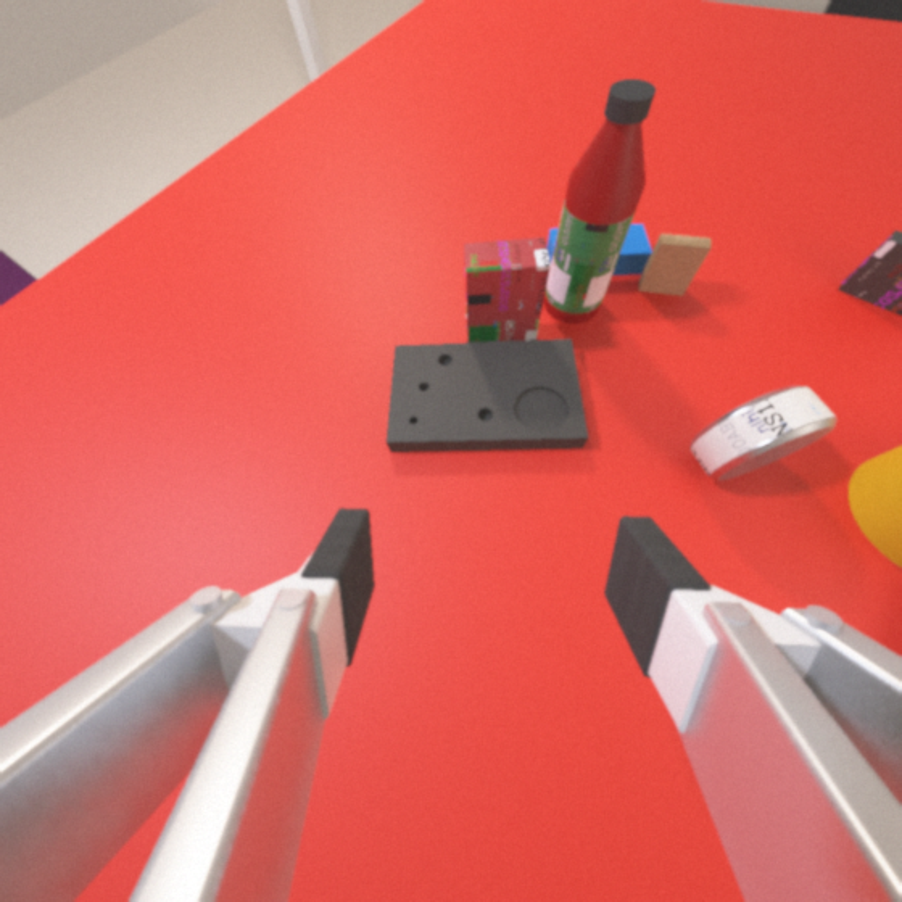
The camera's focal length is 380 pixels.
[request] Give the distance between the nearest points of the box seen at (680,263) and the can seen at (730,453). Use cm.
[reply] 16.6
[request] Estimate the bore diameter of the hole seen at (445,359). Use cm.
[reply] 1.4
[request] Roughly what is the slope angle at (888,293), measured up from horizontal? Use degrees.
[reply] 90
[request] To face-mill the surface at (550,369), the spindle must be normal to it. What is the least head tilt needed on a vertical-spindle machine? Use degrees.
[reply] 0
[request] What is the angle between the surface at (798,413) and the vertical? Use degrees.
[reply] 86
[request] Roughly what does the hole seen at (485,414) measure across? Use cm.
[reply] 1.4
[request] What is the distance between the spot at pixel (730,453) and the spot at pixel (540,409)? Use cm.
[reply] 14.4
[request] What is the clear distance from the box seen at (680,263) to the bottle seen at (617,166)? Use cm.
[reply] 4.6
